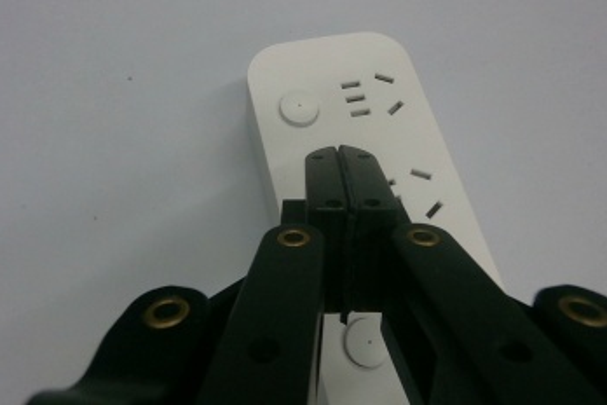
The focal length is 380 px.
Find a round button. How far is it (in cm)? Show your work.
Pixel: (300, 109)
Edge pixels: (279, 108), (318, 108)
Size in the image = 318 - 279 = 39 px
True size: about 1.4 cm
Depth = focal length * true size / size in the image = 380 * 1.4 / 39 = 13.6 cm
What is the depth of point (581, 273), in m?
0.16
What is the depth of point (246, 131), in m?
0.17
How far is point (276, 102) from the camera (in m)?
0.14
